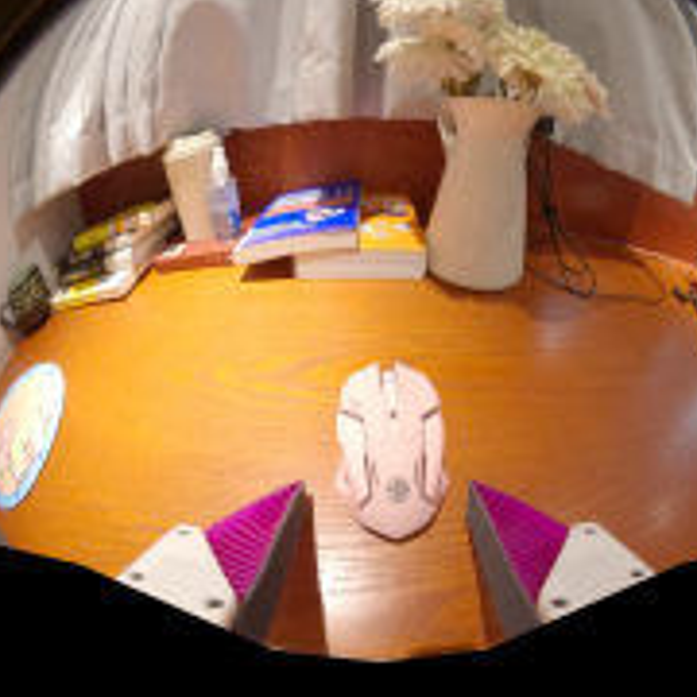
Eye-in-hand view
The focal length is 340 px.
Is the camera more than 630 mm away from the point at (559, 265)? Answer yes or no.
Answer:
no
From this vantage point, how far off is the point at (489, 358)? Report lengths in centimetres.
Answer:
About 28.2 cm.
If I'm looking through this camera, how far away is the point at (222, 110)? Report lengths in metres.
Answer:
Maybe 0.360 m.
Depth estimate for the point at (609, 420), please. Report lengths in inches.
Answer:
Maybe 8.6 in.
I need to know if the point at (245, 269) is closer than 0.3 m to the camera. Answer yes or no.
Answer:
no
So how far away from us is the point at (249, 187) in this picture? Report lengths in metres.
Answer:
About 0.510 m.
